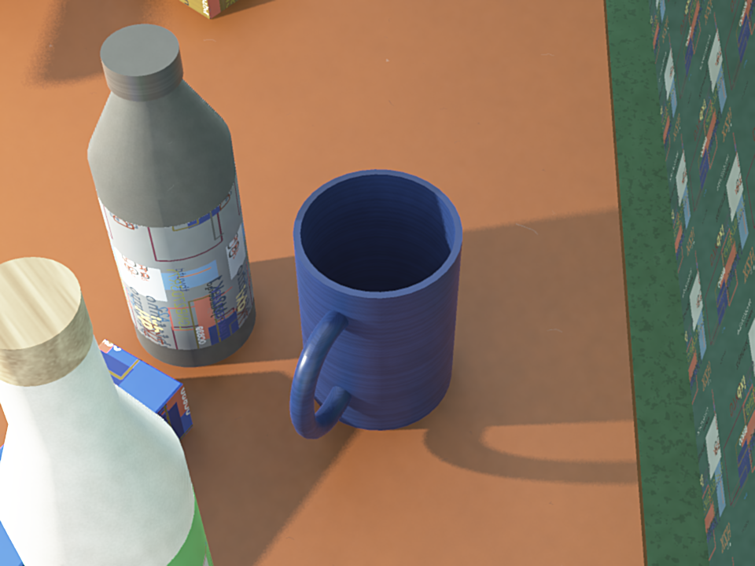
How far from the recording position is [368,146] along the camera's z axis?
0.666 metres

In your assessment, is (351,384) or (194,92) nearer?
(194,92)

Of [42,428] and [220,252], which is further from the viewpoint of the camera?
[220,252]

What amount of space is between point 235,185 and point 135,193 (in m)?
0.049

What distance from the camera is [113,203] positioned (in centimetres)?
49.1

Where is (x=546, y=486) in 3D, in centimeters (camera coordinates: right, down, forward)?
(7.5, 9.1, 53.5)

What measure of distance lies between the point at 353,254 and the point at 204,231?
7.9 cm

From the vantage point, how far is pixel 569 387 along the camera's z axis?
1.861 feet

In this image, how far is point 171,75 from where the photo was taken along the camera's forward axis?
1.500 ft

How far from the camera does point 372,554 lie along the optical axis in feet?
1.689

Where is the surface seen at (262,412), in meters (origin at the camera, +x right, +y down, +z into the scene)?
(-0.054, 0.060, 0.559)

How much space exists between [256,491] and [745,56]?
3.143 ft

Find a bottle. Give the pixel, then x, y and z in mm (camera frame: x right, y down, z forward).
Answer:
(171, 203), at (-83, -32, 484)

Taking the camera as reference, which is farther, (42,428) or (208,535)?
(208,535)

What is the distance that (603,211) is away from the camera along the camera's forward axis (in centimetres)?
63.5

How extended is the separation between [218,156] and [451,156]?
0.665 ft

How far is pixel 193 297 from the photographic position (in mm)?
534

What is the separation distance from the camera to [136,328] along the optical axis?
0.575 metres
